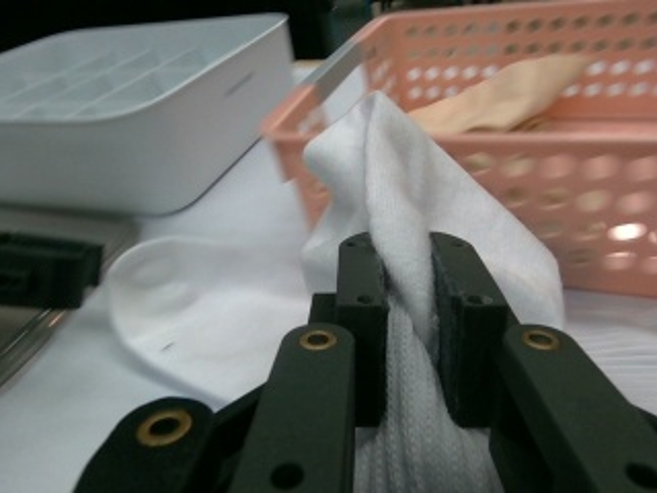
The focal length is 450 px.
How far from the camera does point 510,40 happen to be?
316 mm

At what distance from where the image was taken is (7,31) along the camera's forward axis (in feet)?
3.62

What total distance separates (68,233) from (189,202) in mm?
86

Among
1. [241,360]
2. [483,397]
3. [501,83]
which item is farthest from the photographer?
[501,83]

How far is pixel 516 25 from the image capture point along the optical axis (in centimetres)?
31.0

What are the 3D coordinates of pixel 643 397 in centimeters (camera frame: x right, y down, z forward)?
(11.9, 5.7, 15.8)

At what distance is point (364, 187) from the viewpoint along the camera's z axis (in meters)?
0.12

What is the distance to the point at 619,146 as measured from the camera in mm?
150

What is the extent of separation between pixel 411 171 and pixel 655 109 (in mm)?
285

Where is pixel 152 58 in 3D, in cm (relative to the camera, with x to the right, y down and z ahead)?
(-19.4, -20.9, 51.1)

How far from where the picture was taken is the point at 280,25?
405 millimetres

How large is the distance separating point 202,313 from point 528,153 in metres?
0.18

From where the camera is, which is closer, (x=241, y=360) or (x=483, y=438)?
(x=483, y=438)

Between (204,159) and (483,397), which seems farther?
(204,159)

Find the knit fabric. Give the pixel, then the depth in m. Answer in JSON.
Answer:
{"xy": [399, 196], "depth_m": 0.108}

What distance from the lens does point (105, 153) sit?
11.70 inches

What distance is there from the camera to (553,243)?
7.43 inches

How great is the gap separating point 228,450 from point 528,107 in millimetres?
277
